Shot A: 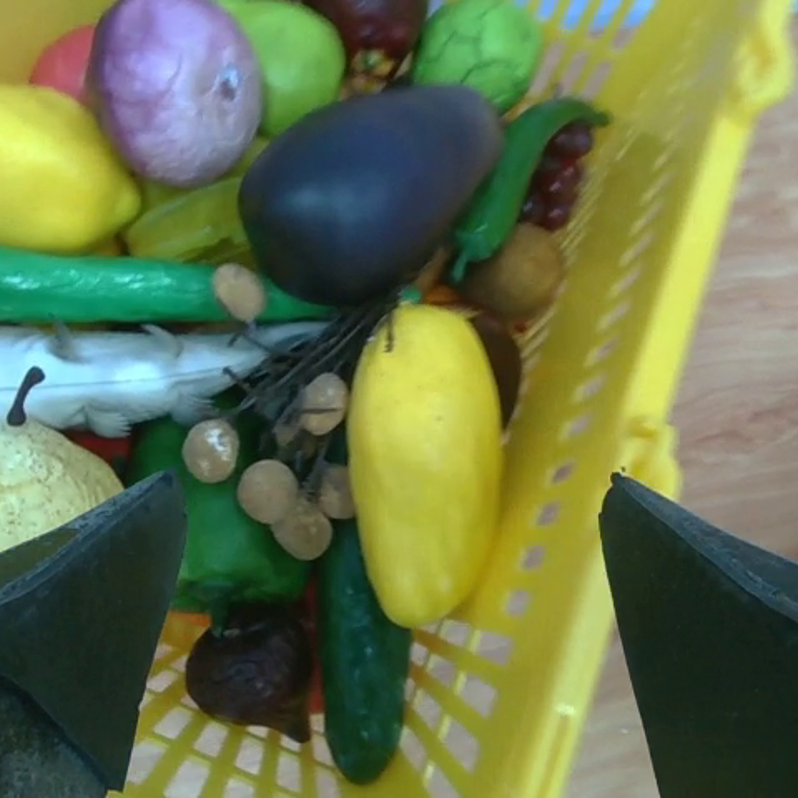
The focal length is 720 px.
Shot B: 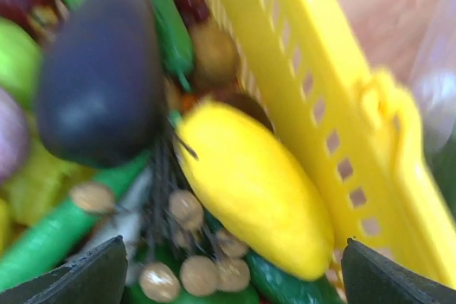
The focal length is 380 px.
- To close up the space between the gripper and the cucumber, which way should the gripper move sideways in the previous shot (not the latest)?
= left
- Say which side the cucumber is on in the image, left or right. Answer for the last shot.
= right
